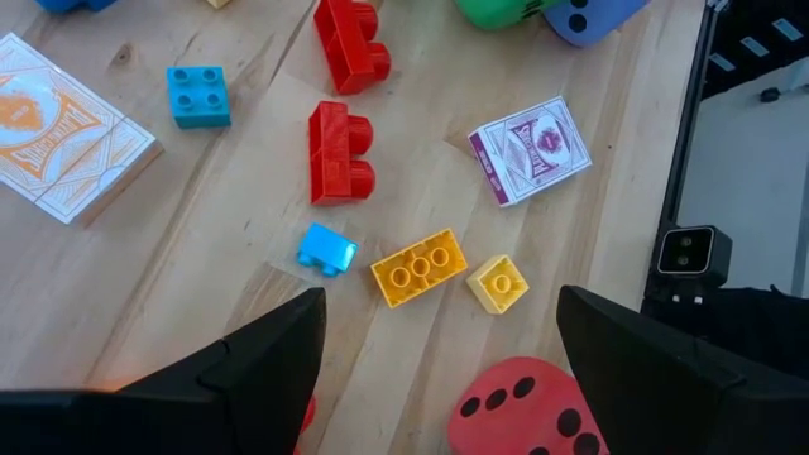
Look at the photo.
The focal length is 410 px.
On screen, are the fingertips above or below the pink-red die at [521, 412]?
Above.

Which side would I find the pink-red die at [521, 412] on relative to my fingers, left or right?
Right.

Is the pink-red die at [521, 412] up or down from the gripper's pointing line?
Down.

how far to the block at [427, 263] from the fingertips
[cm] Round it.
17 cm.

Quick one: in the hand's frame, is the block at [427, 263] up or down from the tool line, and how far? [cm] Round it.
Down: 6 cm.

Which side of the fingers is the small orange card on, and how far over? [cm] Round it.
Left: 20 cm.

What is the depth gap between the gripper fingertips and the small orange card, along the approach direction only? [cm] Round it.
13 cm.

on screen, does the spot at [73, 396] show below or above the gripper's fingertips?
Below.

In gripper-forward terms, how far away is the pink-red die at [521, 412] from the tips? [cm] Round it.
9 cm.

